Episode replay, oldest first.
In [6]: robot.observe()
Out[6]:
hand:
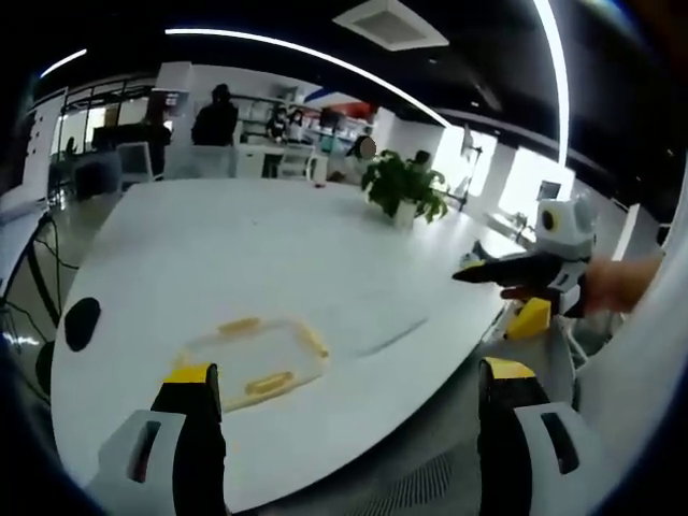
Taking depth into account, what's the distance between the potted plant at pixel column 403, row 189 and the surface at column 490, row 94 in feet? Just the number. 15.3
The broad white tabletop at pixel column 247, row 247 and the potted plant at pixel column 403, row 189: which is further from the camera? potted plant
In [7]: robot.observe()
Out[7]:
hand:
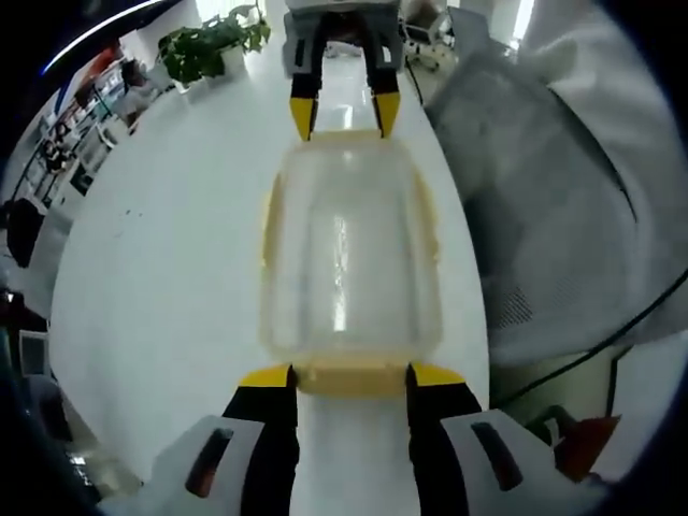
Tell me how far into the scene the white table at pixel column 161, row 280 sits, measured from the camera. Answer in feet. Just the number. 0.8
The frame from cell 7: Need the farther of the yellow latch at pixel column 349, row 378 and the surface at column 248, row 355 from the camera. surface at column 248, row 355
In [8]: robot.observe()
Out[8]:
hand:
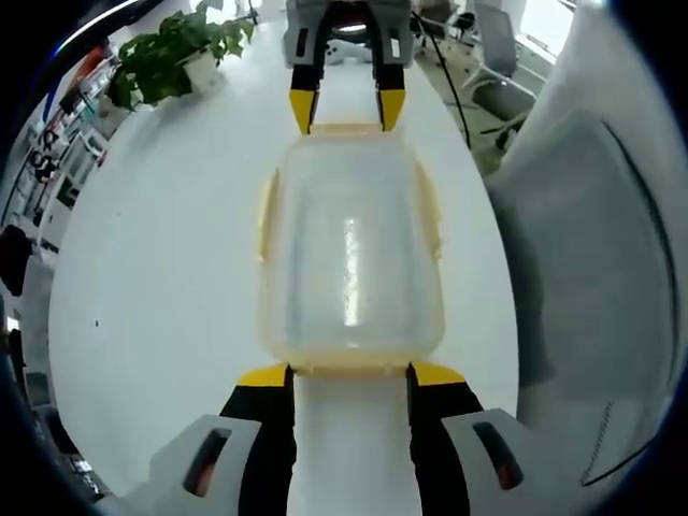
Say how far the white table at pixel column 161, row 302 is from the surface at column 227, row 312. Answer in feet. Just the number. 0.3
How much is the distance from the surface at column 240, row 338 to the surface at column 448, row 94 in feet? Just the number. 7.2
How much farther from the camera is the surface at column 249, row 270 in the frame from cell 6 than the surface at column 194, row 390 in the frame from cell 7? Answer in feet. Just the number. 0.8
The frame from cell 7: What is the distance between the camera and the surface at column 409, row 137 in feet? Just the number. 1.0
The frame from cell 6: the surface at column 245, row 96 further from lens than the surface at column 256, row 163 yes
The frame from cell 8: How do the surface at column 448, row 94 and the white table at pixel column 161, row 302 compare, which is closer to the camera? white table at pixel column 161, row 302
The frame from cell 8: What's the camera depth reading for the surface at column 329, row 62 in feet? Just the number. 1.2
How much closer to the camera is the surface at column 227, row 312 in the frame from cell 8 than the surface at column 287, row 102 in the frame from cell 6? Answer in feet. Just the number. 13.7
